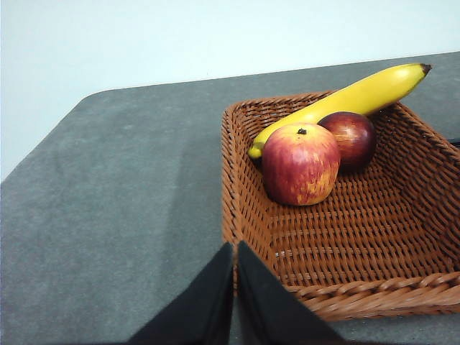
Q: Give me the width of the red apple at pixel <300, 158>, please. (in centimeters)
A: 6.7 centimeters.
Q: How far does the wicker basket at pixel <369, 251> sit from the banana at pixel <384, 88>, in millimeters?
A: 176 millimeters.
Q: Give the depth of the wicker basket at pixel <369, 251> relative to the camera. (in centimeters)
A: 25.7 centimeters.
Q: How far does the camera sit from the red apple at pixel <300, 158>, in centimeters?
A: 26.9 centimeters.
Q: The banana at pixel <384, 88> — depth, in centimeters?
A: 33.7 centimeters.
